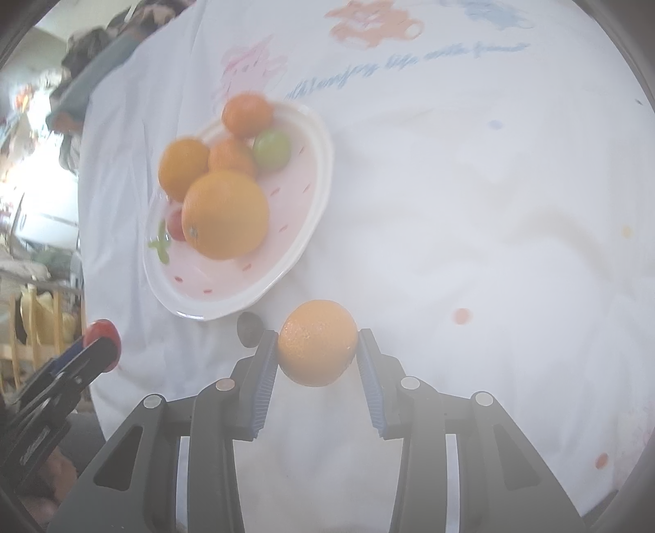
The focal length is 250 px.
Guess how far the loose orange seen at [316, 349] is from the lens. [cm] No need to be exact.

10

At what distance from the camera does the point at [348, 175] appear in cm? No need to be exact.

16

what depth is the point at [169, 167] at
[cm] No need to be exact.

17

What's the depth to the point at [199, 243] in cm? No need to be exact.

15

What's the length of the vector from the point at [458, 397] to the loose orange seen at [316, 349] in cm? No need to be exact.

6

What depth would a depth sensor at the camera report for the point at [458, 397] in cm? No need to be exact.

7

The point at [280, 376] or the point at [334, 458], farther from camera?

point at [280, 376]

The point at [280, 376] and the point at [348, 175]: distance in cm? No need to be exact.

14

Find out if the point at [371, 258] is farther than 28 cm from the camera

no

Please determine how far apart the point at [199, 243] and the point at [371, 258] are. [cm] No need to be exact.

11

